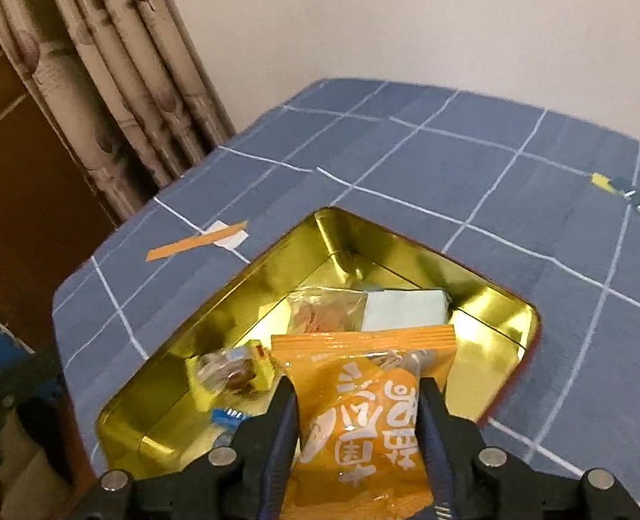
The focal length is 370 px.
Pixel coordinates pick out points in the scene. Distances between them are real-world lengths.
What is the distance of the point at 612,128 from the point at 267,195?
1.335ft

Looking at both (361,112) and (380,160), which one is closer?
(380,160)

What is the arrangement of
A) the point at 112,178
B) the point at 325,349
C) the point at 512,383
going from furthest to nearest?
the point at 112,178 → the point at 512,383 → the point at 325,349

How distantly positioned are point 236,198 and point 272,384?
0.812ft

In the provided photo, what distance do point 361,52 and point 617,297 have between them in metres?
0.508

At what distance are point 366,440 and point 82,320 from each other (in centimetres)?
41.1

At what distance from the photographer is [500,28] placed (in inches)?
13.29

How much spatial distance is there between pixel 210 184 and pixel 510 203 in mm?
356

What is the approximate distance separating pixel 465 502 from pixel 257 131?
551 mm

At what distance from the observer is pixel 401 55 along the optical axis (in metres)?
0.475

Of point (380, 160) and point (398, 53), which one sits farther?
point (398, 53)

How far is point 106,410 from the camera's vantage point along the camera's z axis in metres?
0.207

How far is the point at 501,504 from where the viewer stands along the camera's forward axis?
5.1 centimetres

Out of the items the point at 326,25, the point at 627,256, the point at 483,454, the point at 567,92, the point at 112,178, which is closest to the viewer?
the point at 483,454

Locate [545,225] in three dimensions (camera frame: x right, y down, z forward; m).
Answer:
(0.178, -0.030, 0.255)

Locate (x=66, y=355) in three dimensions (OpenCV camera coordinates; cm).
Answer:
(-29.3, 10.0, 34.0)

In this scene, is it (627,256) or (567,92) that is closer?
(627,256)

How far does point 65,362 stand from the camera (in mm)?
333

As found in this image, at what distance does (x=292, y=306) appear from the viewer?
0.839 ft

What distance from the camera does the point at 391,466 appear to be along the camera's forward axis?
0.087m

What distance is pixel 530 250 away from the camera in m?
0.245

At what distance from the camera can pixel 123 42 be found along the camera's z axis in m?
0.756

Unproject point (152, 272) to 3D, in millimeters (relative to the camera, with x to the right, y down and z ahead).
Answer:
(-184, 10, 378)
